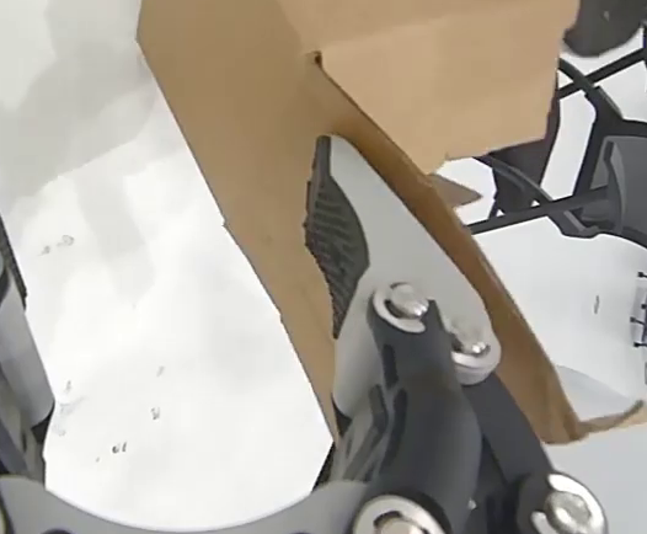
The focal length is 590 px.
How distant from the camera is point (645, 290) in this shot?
6.67 metres

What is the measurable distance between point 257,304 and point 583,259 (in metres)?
4.49

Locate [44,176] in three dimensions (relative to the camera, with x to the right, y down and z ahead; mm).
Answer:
(-93, -29, 185)

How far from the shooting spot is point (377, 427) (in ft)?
0.27

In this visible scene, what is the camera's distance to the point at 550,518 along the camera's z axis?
86 mm

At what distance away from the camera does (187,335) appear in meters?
0.26

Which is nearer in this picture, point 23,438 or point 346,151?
point 23,438

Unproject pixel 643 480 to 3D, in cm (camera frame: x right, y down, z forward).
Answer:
(19.2, 12.7, 43.3)

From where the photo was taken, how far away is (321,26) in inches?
4.99

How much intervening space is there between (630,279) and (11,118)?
6.79 meters

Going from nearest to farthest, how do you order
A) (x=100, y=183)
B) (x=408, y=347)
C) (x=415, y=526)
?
(x=415, y=526)
(x=408, y=347)
(x=100, y=183)

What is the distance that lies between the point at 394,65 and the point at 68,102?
11.5cm

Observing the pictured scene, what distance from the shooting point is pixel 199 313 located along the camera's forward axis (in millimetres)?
268

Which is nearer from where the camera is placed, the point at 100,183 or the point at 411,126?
the point at 411,126

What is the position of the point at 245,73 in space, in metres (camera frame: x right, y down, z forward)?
(-0.019, -0.049, 0.147)

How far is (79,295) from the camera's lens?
0.684 ft

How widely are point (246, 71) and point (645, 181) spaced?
1665mm

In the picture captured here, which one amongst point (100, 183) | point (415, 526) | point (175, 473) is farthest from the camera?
point (175, 473)

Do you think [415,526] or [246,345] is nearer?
[415,526]

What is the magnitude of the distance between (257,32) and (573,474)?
39.8 centimetres

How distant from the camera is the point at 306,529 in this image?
0.07 metres

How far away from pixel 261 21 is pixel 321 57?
1.9cm

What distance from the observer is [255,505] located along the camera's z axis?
33.6 cm
